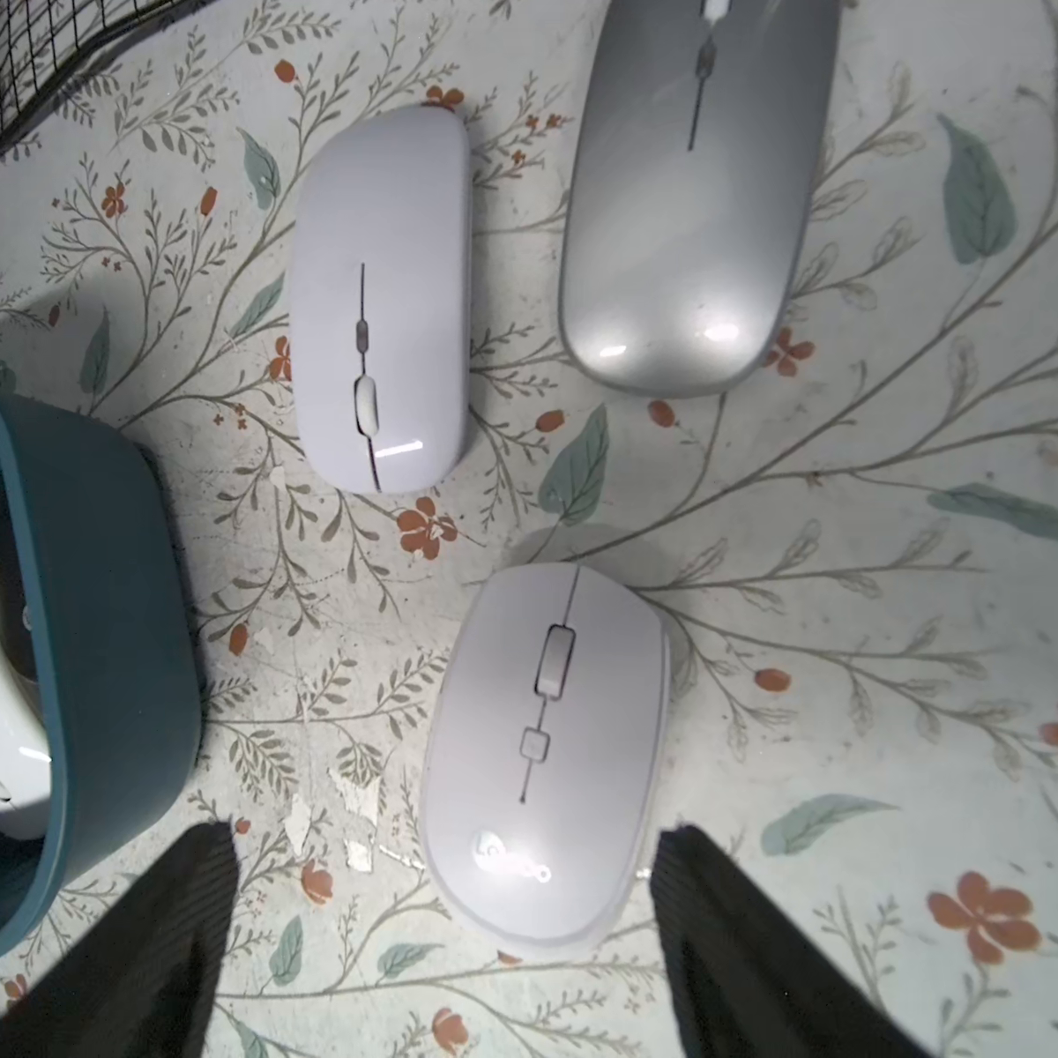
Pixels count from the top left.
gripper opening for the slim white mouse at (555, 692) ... 2.3 in
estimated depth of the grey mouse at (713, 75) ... 5.6 in
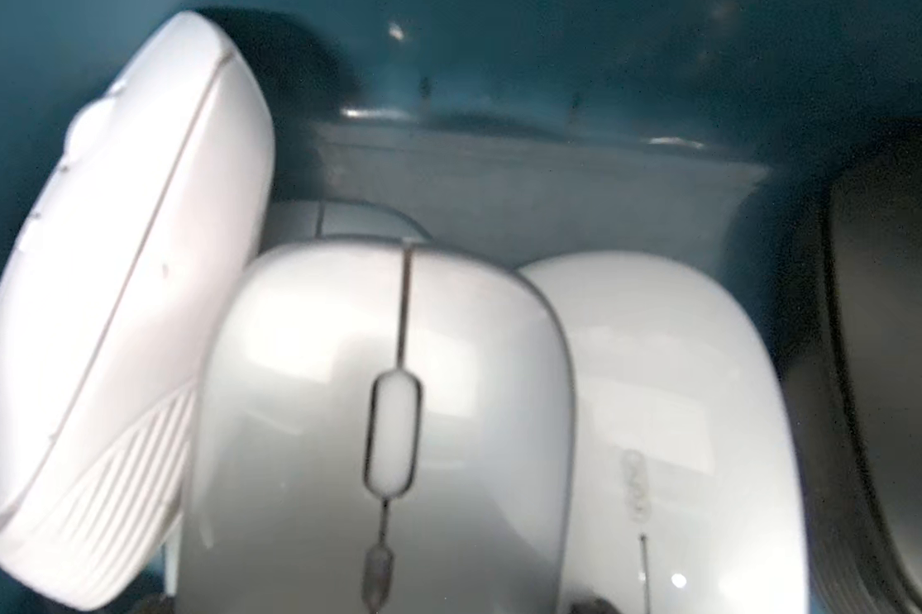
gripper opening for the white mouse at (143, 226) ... 1.2 in
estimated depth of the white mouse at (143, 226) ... 3.2 in
